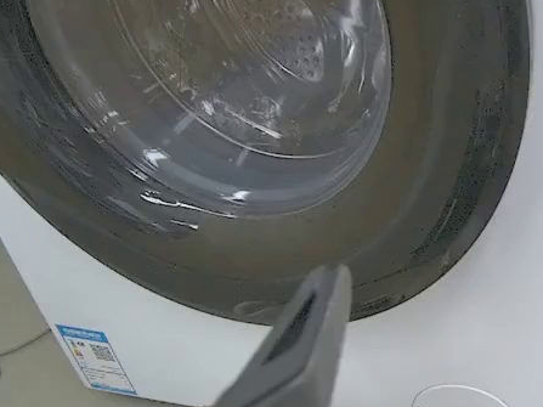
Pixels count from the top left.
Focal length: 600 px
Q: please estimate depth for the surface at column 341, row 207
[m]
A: 0.479 m
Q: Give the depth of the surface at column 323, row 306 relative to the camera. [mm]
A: 101 mm
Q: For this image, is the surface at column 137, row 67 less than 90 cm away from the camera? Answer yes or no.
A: yes
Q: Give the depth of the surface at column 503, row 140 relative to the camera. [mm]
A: 359 mm
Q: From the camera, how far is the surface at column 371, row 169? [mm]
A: 445 mm
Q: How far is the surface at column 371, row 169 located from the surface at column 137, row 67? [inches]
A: 9.8 in
